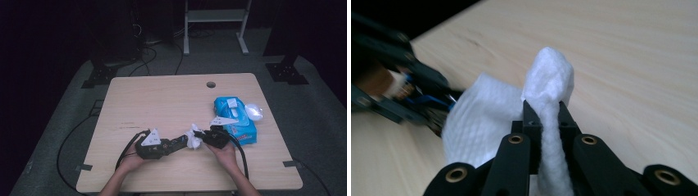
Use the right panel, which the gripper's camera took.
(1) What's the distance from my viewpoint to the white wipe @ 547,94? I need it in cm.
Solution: 9.4 cm
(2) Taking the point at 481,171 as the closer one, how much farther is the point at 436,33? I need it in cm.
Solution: 35.2 cm
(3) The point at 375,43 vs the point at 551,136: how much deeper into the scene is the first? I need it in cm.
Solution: 8.3 cm
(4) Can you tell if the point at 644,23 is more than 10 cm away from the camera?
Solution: yes
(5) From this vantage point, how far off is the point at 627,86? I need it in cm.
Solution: 17.3 cm
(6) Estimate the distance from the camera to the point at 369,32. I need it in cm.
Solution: 16.6 cm
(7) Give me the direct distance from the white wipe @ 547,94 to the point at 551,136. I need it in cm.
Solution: 2.6 cm
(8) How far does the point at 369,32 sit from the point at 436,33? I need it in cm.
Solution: 26.8 cm
